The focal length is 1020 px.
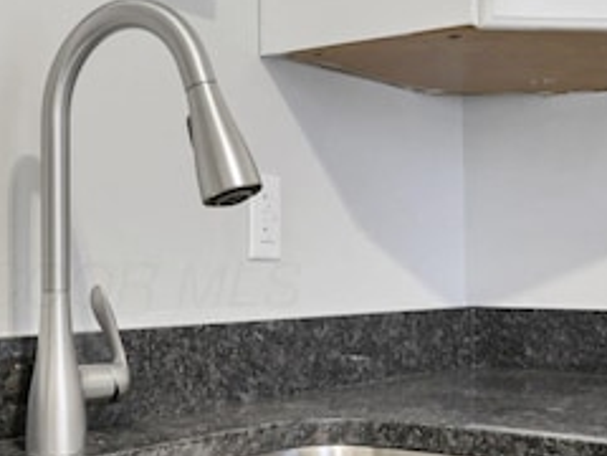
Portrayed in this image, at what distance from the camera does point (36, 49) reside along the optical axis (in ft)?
3.52

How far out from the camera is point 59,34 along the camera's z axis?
3.63 feet

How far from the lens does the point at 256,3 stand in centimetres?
145

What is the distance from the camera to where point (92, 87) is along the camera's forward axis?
3.77 ft

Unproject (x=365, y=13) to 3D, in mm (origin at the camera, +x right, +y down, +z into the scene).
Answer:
(76, -278, 1375)

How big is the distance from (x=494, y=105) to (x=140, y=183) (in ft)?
3.03

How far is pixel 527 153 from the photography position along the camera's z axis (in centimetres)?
191

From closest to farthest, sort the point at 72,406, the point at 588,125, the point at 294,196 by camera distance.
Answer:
the point at 72,406
the point at 294,196
the point at 588,125

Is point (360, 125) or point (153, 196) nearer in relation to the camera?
point (153, 196)

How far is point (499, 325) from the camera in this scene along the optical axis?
1.90 metres

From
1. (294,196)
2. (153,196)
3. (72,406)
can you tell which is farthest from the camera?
(294,196)

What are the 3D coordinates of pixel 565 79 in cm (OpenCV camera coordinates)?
(41, -23, 173)

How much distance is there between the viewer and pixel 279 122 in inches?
58.1

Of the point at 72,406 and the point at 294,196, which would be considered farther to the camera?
the point at 294,196

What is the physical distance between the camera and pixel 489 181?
1943mm

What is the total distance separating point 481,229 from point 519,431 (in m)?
0.88

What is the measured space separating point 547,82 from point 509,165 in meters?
0.21

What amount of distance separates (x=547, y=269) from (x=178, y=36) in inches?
45.6

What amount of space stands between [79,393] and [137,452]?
0.26 ft

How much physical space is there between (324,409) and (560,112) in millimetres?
851

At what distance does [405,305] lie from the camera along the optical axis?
176 centimetres

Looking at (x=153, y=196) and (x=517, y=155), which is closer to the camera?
(x=153, y=196)

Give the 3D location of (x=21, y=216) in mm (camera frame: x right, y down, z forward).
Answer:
(-295, -13, 1036)
